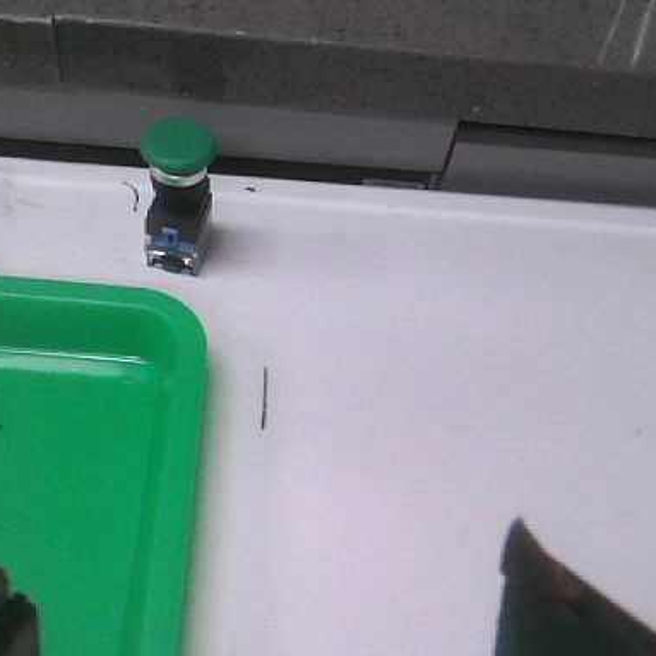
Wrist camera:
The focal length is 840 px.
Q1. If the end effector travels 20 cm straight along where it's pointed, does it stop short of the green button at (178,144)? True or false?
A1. true

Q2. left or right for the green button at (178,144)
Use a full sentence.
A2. To grasp the green button at (178,144), the jaws have to slide left.

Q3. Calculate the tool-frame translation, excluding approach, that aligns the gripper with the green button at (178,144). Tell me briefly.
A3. Go 3.8 cm to the left and 3.9 cm up.

